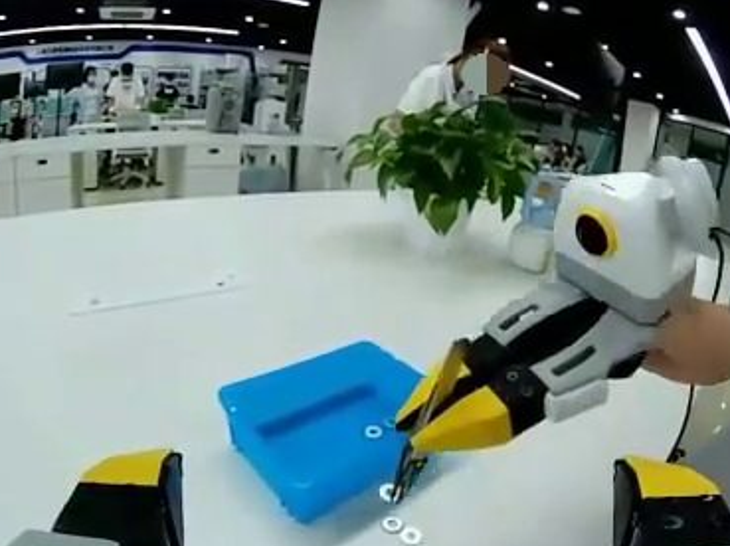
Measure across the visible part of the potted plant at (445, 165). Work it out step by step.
Actual size: about 31.0 cm
Endpoints: (378, 186), (526, 142)
Apparent size = sqrt((526 - 378)^2 + (186 - 142)^2) = 154 px
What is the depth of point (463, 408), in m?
0.182
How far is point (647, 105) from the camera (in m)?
4.577
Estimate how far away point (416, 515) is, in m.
0.271
